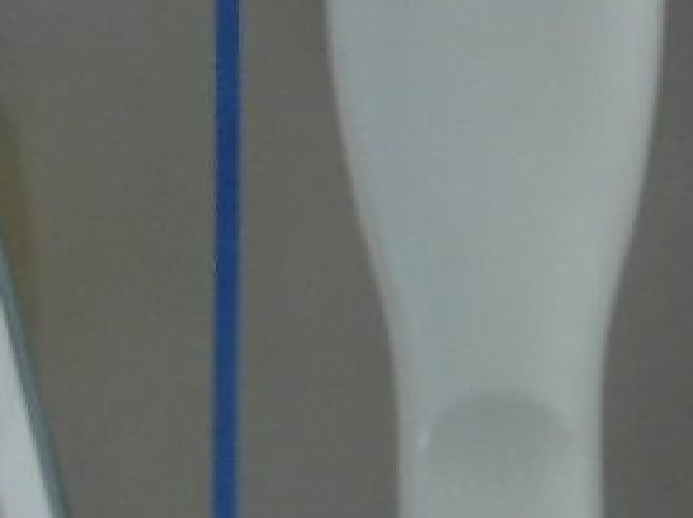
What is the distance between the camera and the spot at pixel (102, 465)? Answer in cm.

The camera depth at the spot at pixel (102, 465) is 44.6 centimetres.

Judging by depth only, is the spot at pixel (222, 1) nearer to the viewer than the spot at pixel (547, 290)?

nope

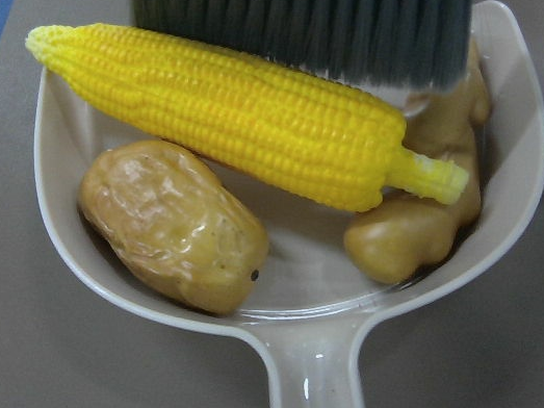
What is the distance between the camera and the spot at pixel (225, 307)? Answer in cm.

The camera depth at the spot at pixel (225, 307) is 19.2 centimetres.

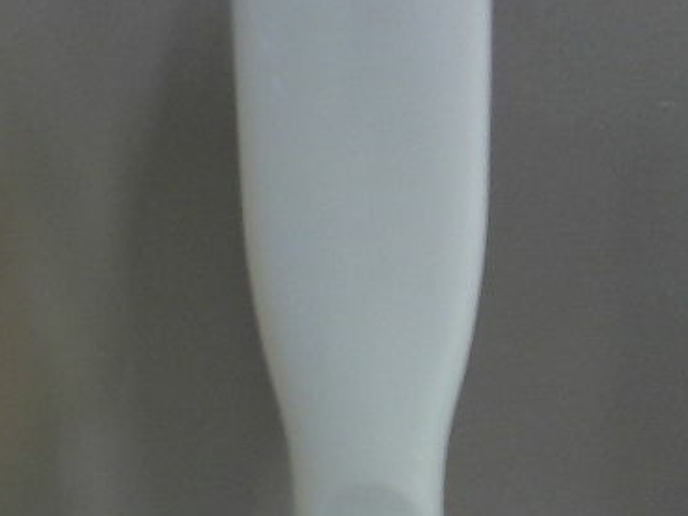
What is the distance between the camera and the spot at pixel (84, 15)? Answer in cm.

The camera depth at the spot at pixel (84, 15) is 26.3 centimetres.

